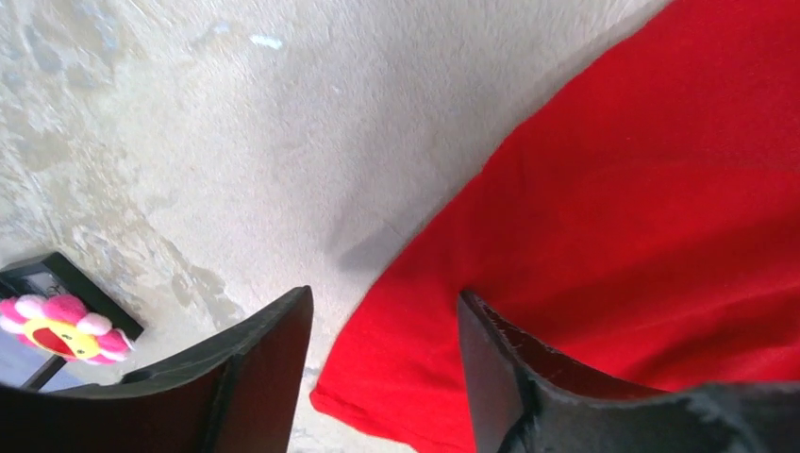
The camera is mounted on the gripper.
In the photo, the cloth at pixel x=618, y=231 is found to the right of the gripper.
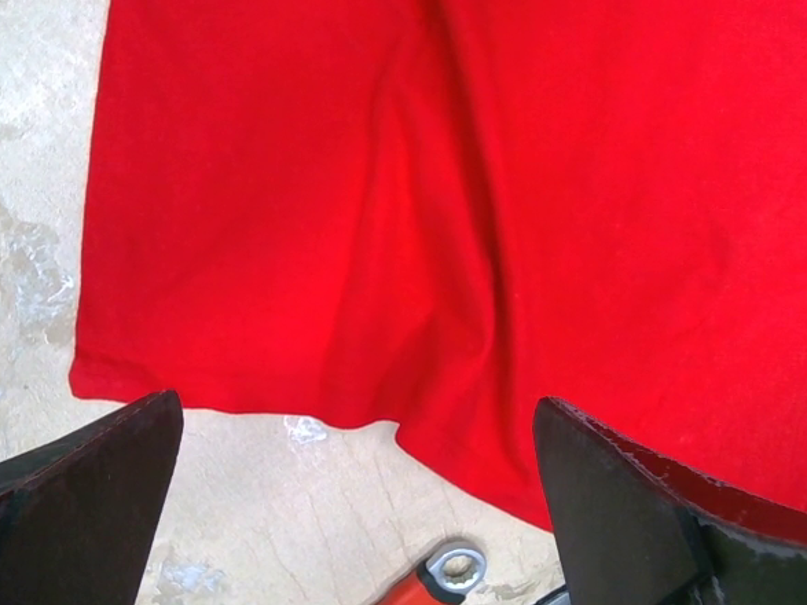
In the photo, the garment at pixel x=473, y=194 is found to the right of the gripper.
